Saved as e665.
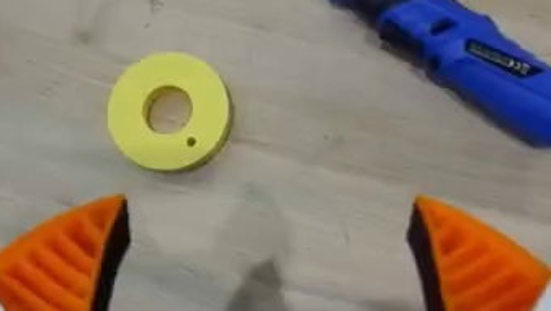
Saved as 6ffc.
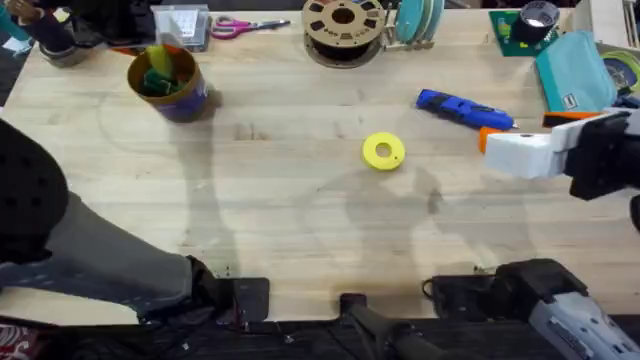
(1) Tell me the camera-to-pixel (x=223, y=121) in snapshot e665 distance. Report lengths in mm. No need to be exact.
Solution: roughly 426 millimetres
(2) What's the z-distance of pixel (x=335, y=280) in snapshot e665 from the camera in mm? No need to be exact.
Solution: roughly 414 millimetres
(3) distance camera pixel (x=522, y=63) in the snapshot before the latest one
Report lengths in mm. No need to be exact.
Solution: roughly 399 millimetres
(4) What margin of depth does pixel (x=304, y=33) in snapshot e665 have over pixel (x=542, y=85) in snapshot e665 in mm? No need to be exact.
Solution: roughly 64 millimetres
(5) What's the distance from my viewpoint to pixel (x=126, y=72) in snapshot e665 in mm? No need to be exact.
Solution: roughly 438 millimetres
